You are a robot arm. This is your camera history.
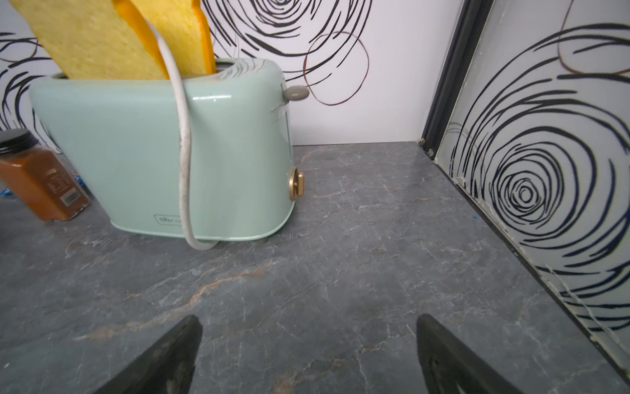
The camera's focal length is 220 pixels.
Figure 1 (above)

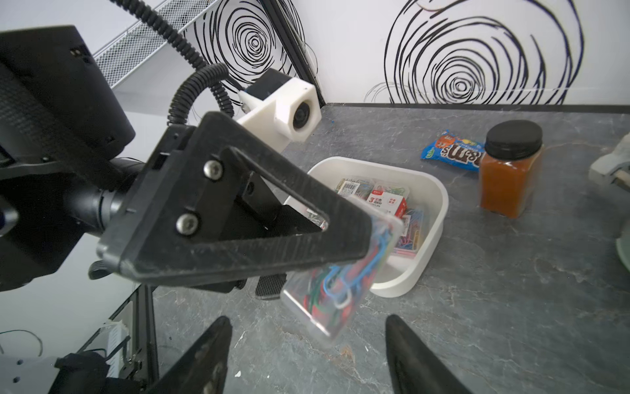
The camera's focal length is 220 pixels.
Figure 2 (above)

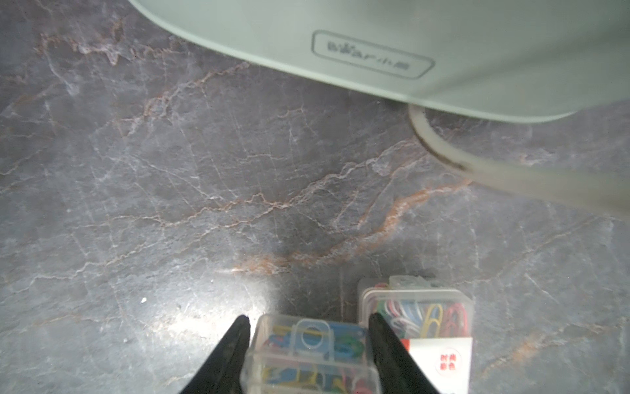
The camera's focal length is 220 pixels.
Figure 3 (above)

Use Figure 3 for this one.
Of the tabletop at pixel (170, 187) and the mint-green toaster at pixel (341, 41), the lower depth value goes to the mint-green toaster.
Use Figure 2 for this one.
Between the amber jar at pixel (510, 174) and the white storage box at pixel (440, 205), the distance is 7.2 centimeters.
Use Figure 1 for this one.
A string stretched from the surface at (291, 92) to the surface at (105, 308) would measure 26.0 centimeters.
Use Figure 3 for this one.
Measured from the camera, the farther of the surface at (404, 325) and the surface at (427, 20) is the surface at (404, 325).
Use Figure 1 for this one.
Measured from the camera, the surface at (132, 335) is 19.1 centimeters away.
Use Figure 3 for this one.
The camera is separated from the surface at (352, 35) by 6.4 centimeters.
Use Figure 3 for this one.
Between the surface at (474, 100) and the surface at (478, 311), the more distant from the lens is the surface at (478, 311).
